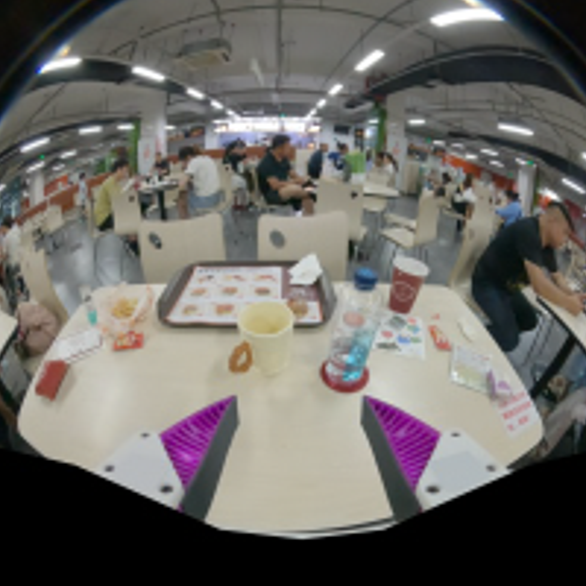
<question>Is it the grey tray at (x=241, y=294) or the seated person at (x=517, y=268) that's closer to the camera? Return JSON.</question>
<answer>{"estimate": "grey tray"}</answer>
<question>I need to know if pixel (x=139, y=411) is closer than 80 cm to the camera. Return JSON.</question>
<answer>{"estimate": true}</answer>
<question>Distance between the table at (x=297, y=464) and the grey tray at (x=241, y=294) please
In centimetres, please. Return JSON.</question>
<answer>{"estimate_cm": 43.2}</answer>
